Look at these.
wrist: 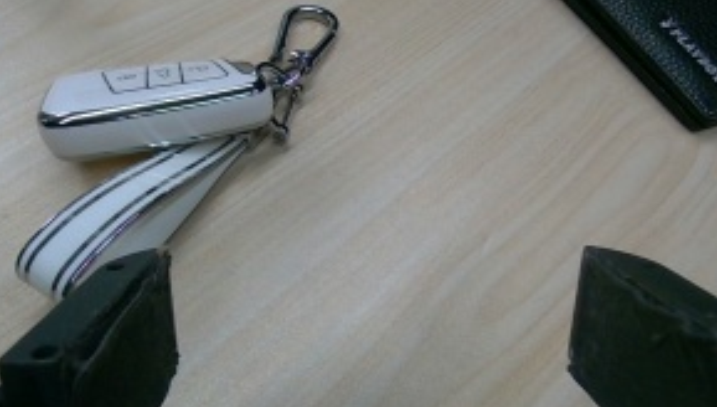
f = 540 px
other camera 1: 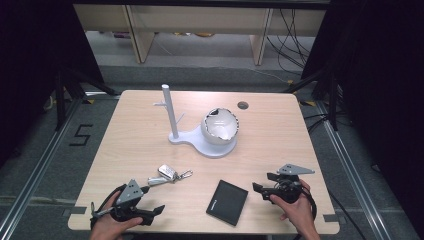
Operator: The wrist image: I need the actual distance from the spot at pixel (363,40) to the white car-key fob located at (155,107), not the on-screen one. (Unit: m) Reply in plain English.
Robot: About 0.092 meters.
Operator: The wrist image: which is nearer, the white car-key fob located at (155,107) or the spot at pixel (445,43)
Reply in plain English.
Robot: The white car-key fob located at (155,107) sits closer.
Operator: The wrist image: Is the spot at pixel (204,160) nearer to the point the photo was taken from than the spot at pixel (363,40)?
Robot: yes
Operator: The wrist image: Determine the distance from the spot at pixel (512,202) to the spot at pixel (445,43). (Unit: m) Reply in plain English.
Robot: About 0.077 meters.
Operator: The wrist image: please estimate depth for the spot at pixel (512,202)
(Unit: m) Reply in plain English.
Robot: The camera is 0.172 meters from the spot at pixel (512,202).
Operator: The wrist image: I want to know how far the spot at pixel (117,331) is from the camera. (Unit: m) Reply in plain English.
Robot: I'd estimate 0.072 meters.
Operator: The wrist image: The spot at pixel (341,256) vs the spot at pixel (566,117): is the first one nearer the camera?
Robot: yes
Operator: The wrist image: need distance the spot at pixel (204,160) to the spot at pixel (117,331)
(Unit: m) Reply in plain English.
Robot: It comes to 0.093 meters.
